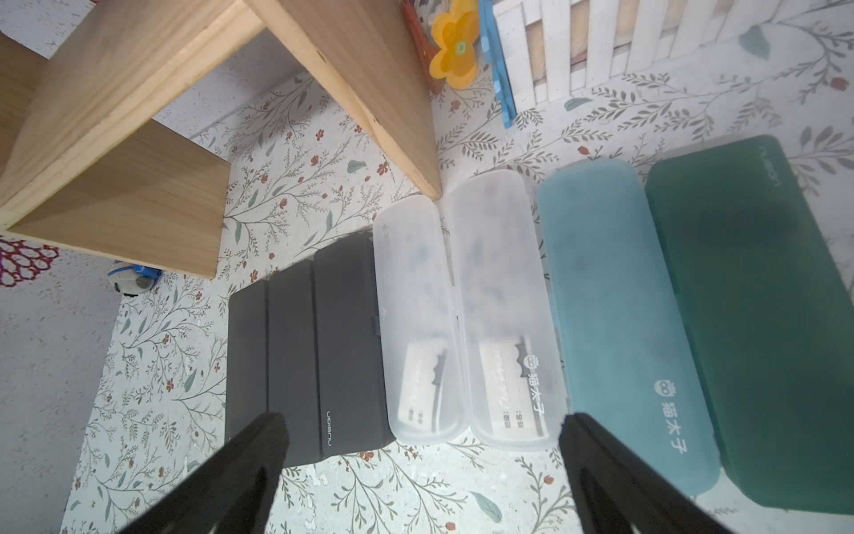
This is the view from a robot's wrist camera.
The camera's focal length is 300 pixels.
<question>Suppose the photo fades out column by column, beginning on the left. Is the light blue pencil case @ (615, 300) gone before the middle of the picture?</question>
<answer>No.</answer>
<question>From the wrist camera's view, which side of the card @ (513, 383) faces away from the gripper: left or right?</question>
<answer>Right.</answer>
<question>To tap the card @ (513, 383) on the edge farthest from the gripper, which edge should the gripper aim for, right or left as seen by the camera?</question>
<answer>Right.</answer>
